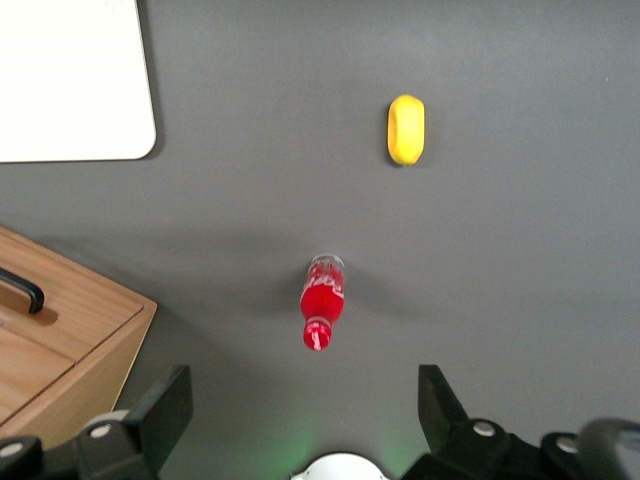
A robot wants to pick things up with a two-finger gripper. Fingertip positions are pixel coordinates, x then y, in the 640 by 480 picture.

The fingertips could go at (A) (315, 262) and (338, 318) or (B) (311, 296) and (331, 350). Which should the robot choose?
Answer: B

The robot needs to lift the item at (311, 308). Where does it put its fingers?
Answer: [[296, 316], [342, 321]]

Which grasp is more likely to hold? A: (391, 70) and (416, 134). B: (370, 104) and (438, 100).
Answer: B

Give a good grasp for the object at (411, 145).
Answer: [[380, 132], [428, 129]]

